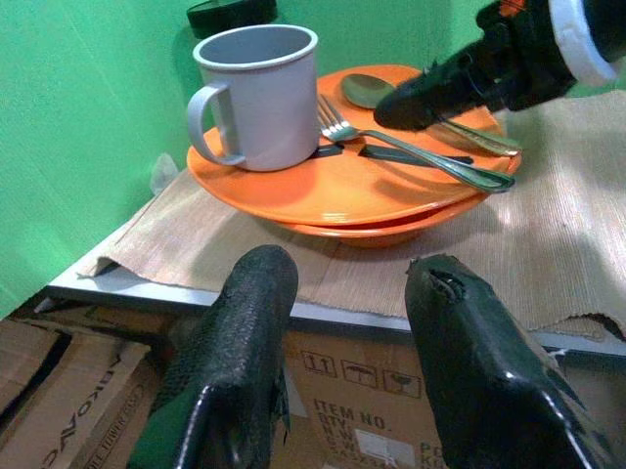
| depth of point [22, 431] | 44 centimetres. |
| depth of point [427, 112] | 22 centimetres. |
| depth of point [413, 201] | 23 centimetres. |
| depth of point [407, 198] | 24 centimetres. |
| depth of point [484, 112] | 29 centimetres. |
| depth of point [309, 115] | 28 centimetres. |
